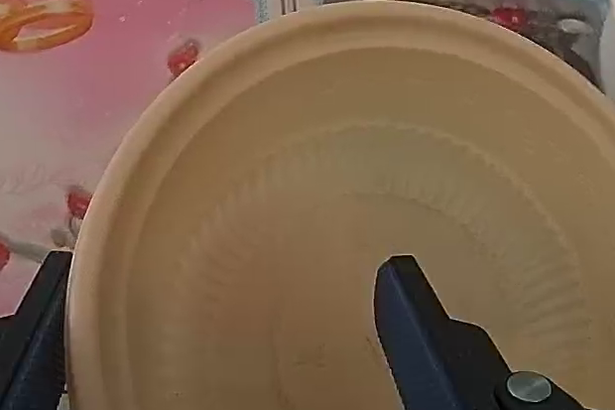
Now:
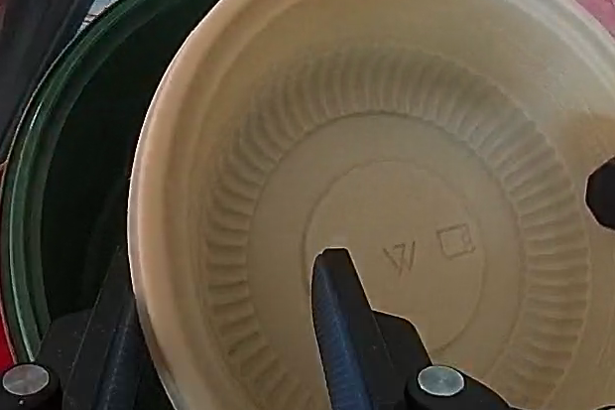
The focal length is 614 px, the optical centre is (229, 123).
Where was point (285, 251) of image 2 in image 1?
out of view
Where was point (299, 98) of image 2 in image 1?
out of view
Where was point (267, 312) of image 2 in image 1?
out of view
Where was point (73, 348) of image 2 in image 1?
on the gripper
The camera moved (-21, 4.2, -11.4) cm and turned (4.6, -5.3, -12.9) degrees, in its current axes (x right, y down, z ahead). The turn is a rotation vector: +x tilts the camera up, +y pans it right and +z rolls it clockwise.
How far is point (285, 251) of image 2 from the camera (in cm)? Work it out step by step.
Match in image 1: out of view, so can't triangulate
Depth ≈ 14.7 cm
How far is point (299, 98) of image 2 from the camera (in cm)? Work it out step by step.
Match in image 1: out of view, so can't triangulate
Depth ≈ 15.2 cm
